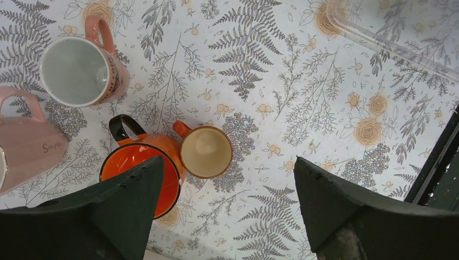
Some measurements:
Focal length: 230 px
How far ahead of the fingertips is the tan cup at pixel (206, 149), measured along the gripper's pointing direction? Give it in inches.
3.4 in

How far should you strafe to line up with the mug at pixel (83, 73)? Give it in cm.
Left 18.4 cm

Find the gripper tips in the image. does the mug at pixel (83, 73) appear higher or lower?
Higher

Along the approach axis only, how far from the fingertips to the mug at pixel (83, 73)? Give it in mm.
163 mm

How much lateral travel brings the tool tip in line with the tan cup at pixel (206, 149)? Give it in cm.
Left 2.7 cm

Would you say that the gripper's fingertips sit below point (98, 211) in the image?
No

